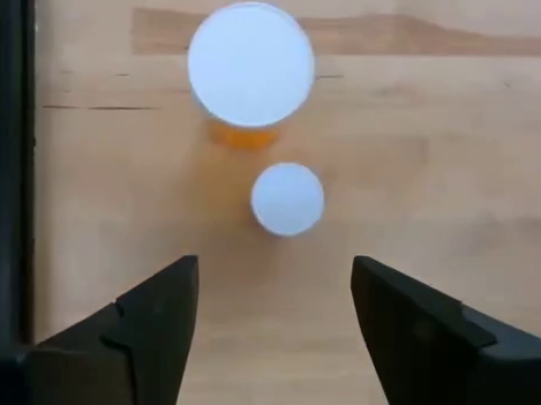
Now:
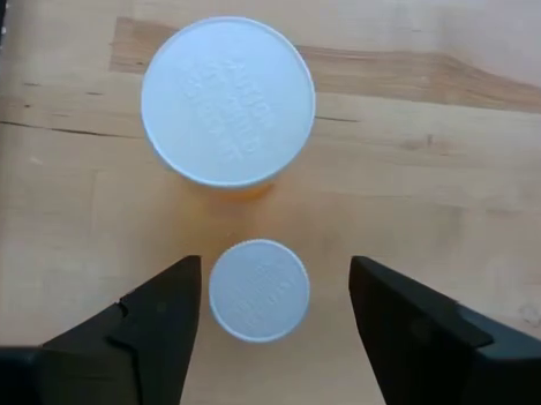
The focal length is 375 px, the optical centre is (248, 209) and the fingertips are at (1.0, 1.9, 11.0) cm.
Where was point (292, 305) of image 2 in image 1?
[312, 206]
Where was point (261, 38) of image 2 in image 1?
[274, 17]
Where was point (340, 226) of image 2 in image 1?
[336, 162]
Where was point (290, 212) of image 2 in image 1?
[294, 156]
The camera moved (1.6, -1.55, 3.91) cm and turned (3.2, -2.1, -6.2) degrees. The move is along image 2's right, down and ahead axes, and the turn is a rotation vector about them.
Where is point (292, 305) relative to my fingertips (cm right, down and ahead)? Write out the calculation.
In image 1: (312, 206)
Lens distortion: small
With the camera's turn undone = (312, 206) rotated by (-3.2, 2.1, 6.2) degrees = (325, 235)
Disparity in y = 235 - 305 = -70 px
Pixels from centre = 235 - 209 = 26 px
Depth = (focal length * move down - pixels from centre * move ahead) / disparity = (375 * (-1.55) - 26 * 3.91) / (-70) = (-581.25 - 101.66) / (-70) = -682.91 / (-70) = 9.8 cm
Right of the camera = (x - centre x) * depth / focal length = (292 - 248) * 9.8 / 375 = 1.1 cm
Down from the camera = (y - centre y) * depth / focal length = (305 - 209) * 9.8 / 375 = 2.5 cm
Offset = (right, down, depth) - fingertips = (1.1, 2.5, 9.8) - (1.0, 1.9, 11.0) = (0.1, 0.6, -1.2) cm
Between the fingers? yes
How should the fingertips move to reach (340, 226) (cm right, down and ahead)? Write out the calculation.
In image 1: (336, 162)
Lens distortion: small
With the camera's turn undone = (336, 162) rotated by (-3.2, 2.1, 6.2) degrees = (354, 193)
Disparity in y = 193 - 226 = -33 px
Pixels from centre = 193 - 209 = -16 px
Depth = (focal length * move down - pixels from centre * move ahead) / disparity = (375 * (-1.55) - (-16) * 3.91) / (-33) = (-581.25 - (-62.56)) / (-33) = -518.69 / (-33) = 15.7 cm
Right of the camera = (x - centre x) * depth / focal length = (340 - 248) * 15.7 / 375 = 3.9 cm
Down from the camera = (y - centre y) * depth / focal length = (226 - 209) * 15.7 / 375 = 0.7 cm
Offset = (right, down, depth) - fingertips = (3.9, 0.7, 15.7) - (1.0, 1.9, 11.0) = (2.9, -1.2, 4.7) cm
Between the fingers? no
